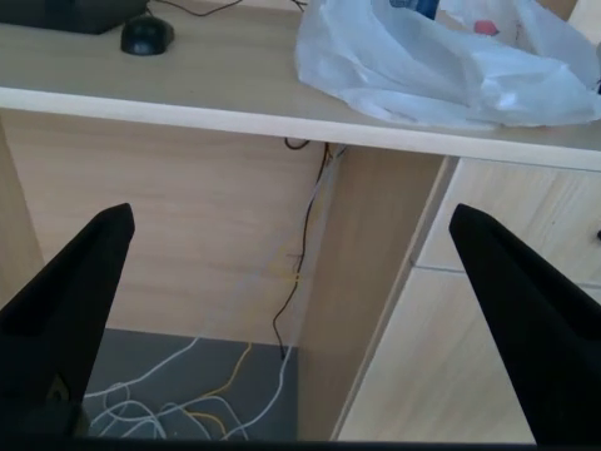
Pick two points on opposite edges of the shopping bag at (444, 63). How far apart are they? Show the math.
Actual span ~ 29.0 cm
Edge pixels: (296, 63), (597, 63)
Apparent span = 597 - 296 = 301 px
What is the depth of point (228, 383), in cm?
115.4
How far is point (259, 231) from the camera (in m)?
0.996
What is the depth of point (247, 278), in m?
1.099
